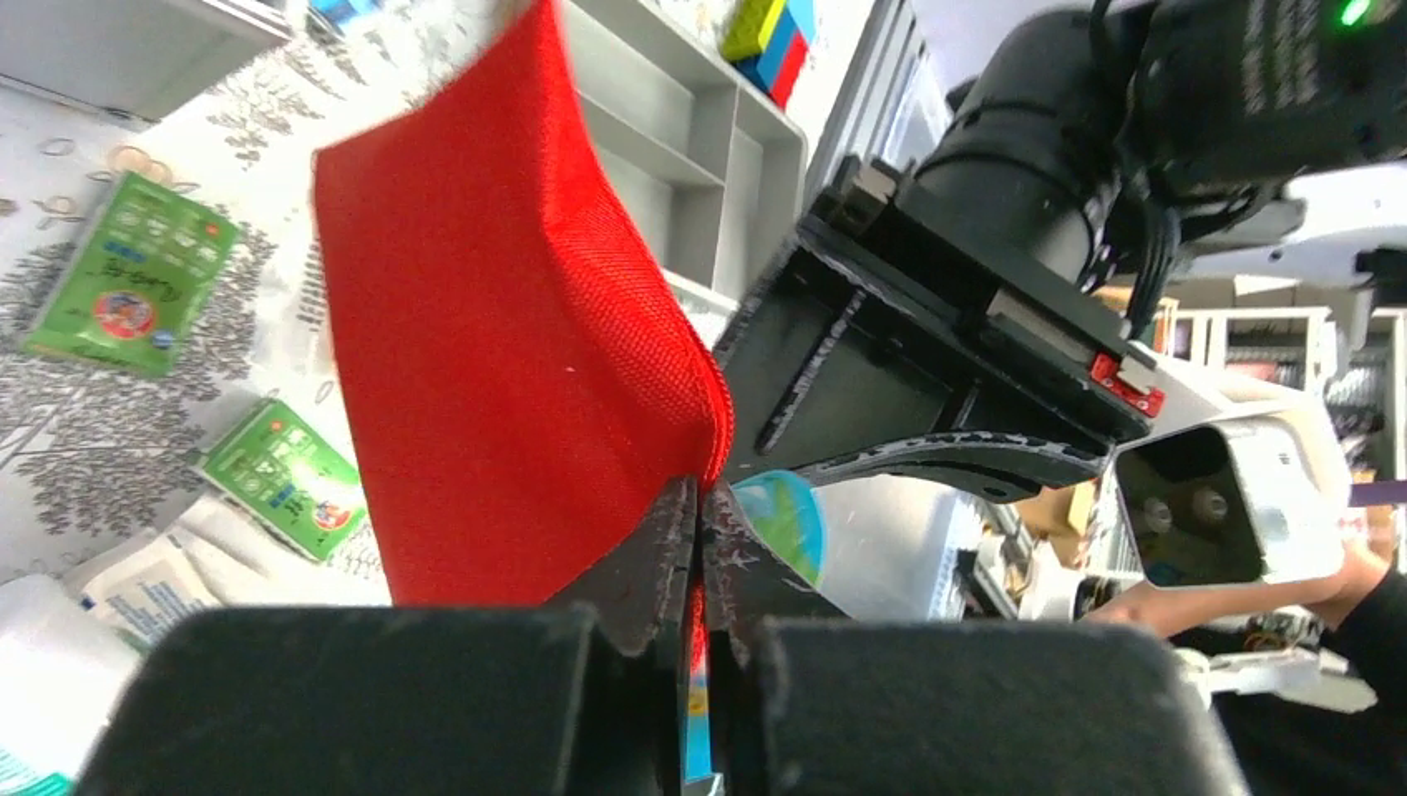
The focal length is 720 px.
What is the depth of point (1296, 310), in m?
3.55
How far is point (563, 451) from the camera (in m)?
0.16
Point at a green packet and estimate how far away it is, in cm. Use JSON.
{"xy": [125, 305], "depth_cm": 22.3}
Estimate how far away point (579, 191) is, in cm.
14.8
